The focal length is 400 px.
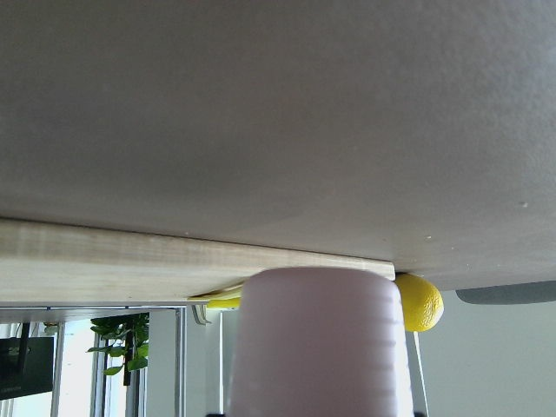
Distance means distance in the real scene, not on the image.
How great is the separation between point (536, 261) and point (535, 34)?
43.0cm

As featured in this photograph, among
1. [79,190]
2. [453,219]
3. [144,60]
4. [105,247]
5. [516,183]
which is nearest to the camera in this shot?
[144,60]

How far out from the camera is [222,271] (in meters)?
0.24

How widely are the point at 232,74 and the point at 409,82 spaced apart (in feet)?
0.13

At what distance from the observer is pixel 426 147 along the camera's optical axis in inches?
4.83

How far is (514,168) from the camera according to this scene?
0.15m

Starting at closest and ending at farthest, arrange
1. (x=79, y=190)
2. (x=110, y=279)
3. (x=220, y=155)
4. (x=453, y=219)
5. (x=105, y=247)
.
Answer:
(x=220, y=155)
(x=79, y=190)
(x=105, y=247)
(x=453, y=219)
(x=110, y=279)

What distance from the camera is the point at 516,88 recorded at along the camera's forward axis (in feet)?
0.30

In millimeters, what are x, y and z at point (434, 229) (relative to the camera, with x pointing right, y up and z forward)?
(93, -14, 241)

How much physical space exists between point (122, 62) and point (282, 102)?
3.5 centimetres

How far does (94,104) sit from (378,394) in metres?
0.13

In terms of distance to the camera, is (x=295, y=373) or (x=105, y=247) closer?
(x=295, y=373)

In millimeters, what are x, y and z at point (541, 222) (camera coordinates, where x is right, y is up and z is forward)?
(157, -9, 239)

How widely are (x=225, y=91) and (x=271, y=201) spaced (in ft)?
0.27

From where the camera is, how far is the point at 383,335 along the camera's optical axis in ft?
0.52

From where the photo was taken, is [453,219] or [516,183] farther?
[453,219]

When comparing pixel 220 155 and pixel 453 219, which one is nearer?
pixel 220 155

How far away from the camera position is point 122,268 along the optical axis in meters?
0.21

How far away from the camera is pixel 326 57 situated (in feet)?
0.26

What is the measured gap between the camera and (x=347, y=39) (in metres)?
0.07

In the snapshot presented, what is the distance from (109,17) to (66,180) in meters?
0.08

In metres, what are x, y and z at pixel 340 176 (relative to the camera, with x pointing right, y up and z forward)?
(0.022, 0.011, 0.143)

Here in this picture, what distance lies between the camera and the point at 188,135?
0.11 metres
